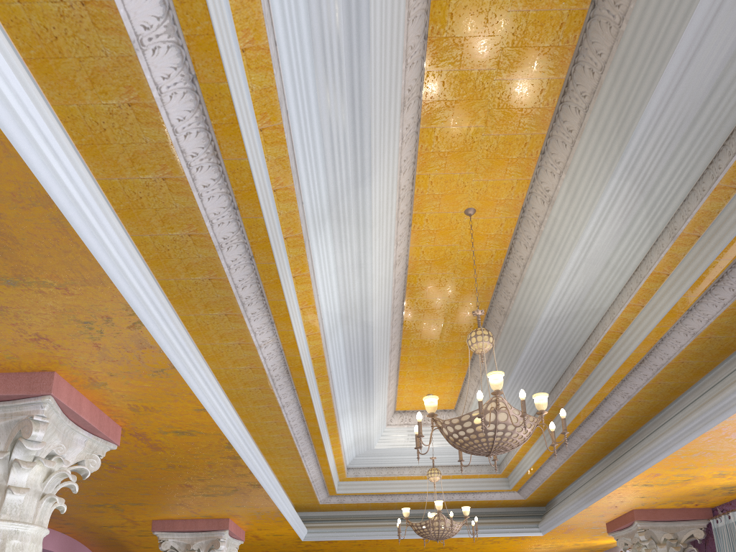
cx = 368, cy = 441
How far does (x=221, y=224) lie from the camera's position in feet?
11.2

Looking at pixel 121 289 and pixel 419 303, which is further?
pixel 419 303

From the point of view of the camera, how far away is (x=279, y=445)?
23.3 feet

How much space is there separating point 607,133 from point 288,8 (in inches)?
83.1

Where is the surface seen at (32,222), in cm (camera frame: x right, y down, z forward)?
(-134, -88, 247)

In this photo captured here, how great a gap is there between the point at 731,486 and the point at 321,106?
627 cm

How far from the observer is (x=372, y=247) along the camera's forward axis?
466cm

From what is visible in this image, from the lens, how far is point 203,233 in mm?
3430

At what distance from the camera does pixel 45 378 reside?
3784mm

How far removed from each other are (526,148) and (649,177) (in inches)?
35.1

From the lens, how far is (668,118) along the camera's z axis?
11.6 feet

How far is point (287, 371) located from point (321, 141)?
7.08 feet

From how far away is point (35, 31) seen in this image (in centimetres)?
229

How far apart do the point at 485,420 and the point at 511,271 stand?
2.16m

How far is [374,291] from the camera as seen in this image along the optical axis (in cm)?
528

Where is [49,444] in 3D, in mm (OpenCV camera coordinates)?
(-2109, 20, 4081)

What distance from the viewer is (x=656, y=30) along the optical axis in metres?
3.16

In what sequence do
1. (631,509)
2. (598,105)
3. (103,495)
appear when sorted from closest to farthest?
(598,105)
(103,495)
(631,509)

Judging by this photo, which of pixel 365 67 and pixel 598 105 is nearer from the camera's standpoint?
pixel 365 67

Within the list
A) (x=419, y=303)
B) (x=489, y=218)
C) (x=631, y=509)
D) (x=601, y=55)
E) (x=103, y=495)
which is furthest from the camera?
(x=631, y=509)

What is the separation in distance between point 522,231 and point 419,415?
2.02 meters

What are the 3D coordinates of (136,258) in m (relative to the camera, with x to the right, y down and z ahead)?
(-1.10, -0.87, 2.93)

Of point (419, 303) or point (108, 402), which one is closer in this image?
point (108, 402)
